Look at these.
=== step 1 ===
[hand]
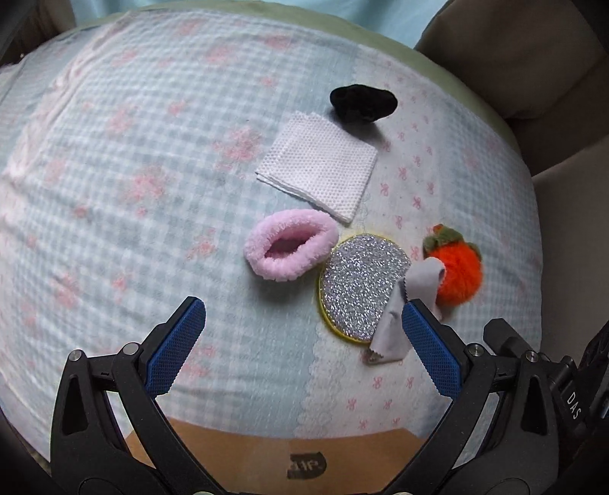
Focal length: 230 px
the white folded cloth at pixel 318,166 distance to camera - 237 mm
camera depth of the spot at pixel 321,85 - 265 mm
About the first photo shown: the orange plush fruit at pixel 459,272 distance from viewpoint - 198 mm
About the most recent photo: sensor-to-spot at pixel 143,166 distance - 197 mm
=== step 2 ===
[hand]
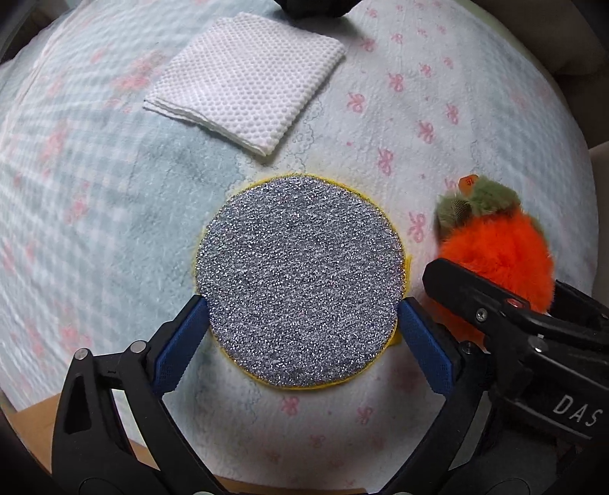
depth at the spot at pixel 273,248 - 103 mm
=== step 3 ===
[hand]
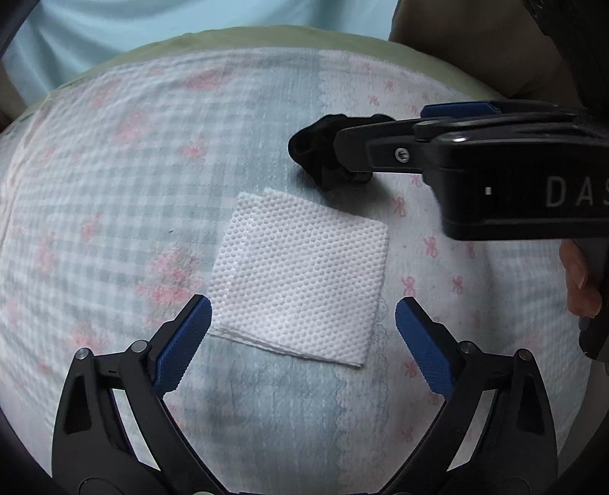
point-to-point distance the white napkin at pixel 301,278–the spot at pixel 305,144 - 86 mm
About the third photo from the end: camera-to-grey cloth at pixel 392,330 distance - 203 mm
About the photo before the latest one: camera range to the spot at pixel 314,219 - 105 mm
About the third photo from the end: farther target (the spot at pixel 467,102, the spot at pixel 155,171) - the spot at pixel 467,102
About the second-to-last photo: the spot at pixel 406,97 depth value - 126 mm
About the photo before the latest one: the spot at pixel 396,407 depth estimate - 114 mm
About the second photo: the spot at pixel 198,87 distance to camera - 113 mm
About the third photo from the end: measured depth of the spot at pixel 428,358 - 79 mm
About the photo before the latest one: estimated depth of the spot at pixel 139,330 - 107 mm
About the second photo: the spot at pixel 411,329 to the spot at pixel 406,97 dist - 138 mm
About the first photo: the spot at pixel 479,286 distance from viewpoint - 199 mm
